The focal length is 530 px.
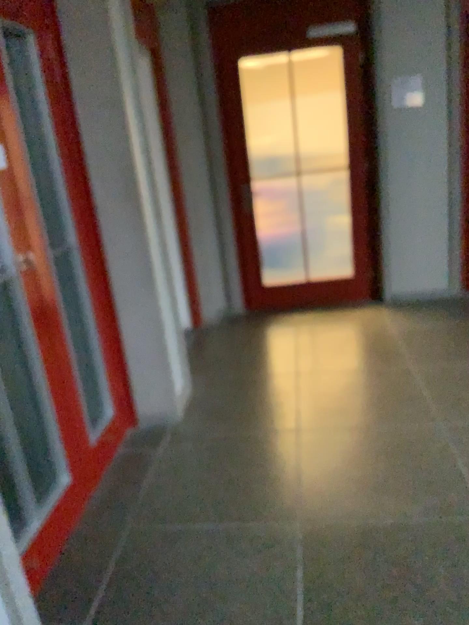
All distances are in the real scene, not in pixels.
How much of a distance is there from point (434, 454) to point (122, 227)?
5.86 feet

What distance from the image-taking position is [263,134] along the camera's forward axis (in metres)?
4.24

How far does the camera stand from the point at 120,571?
1.92 meters

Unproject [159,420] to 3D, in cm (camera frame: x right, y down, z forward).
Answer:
(-41, 62, 291)

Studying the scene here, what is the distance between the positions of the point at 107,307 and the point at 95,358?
10.8 inches

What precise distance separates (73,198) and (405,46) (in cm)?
281

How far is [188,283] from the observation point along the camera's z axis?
431cm

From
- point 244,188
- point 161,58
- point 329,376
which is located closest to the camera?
point 329,376

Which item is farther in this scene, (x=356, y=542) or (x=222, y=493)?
(x=222, y=493)

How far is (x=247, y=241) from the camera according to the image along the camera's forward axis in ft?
14.7

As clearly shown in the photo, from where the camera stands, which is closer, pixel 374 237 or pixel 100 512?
pixel 100 512

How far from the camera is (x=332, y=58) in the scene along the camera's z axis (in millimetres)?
4031

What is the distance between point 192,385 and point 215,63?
247 cm

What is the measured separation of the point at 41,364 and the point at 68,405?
0.70 feet

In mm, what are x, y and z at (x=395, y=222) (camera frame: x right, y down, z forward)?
(1290, -664, 4250)

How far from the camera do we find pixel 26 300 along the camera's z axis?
6.46 feet

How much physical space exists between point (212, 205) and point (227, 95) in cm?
85

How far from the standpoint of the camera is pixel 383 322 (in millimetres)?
4023

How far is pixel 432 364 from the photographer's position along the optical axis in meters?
3.21

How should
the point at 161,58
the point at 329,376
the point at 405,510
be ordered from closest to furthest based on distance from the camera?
the point at 405,510 → the point at 329,376 → the point at 161,58

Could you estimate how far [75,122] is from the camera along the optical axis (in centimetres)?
245

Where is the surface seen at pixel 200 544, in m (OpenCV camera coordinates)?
(-0.12, 0.89, 1.99)

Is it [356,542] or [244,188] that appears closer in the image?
[356,542]
